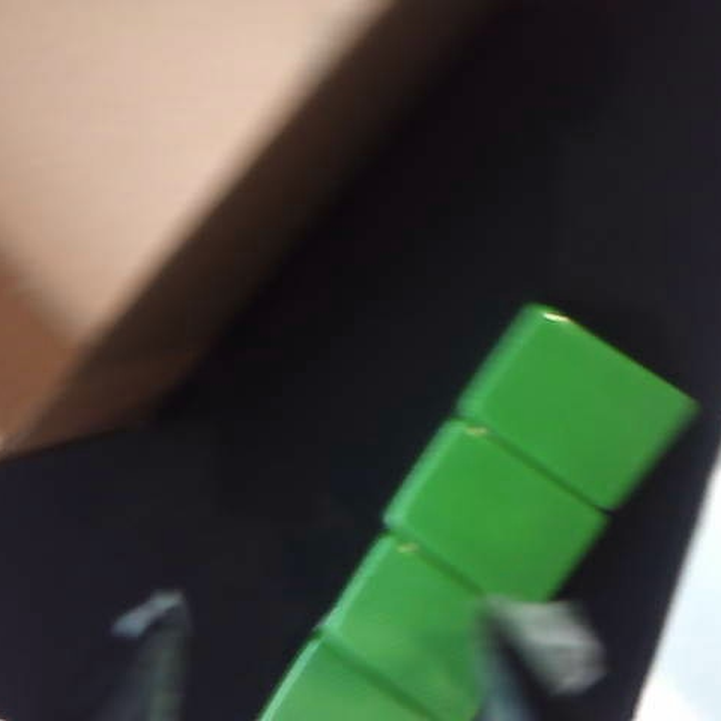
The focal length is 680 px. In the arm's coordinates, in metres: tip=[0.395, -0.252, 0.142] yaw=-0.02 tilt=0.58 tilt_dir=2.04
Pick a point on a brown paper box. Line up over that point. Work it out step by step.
Brown paper box: at (116, 161)
Spot straight below the gripper: (442, 518)
Offset right in the picture ≈ -0.108 m
Offset up in the picture ≈ 0.097 m
Picture right, in the arm's axes = (cos(yaw), sin(yaw)) = (cos(-0.02), sin(-0.02)) = (1.000, -0.020)
Picture up, in the arm's axes = (-sin(yaw), cos(yaw)) = (0.020, 1.000)
Move = offset right * picture right + offset up * picture up = -0.108 * (1.000, -0.020) + 0.097 * (0.020, 1.000) = (-0.106, 0.099) m
New position = tip + move = (0.395, -0.252) + (-0.106, 0.099) = (0.289, -0.153) m
Distance to move = sqrt((-0.106)^2 + 0.099^2) = 0.145 m
Lined up before the move (within 0.02 m)? 0.145 >= 0.02, so no
